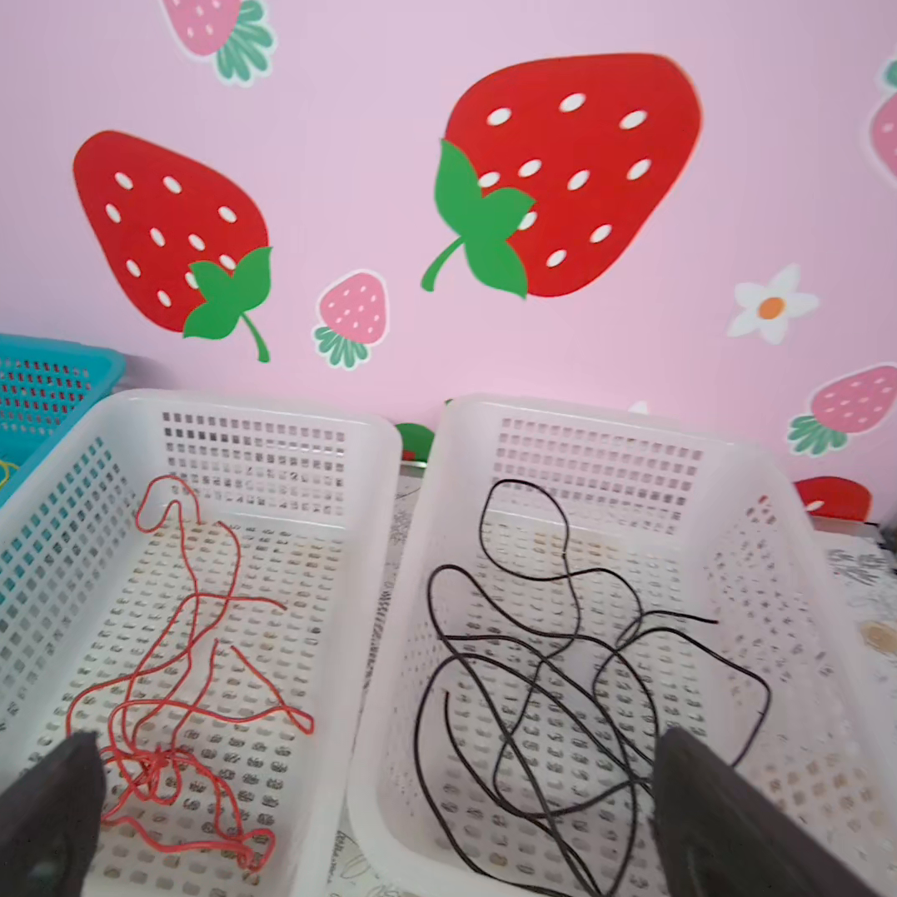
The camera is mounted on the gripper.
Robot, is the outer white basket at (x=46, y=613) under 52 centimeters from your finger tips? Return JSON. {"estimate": true}
